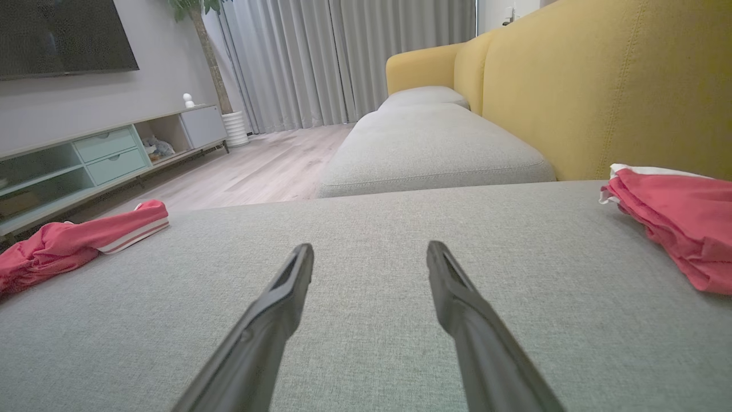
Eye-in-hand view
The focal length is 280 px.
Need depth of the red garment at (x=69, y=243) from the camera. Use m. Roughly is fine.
0.35
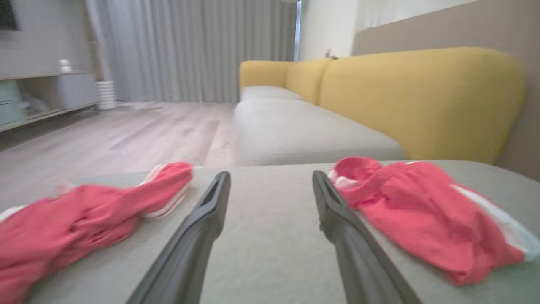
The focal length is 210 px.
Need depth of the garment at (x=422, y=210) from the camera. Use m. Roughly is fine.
0.24
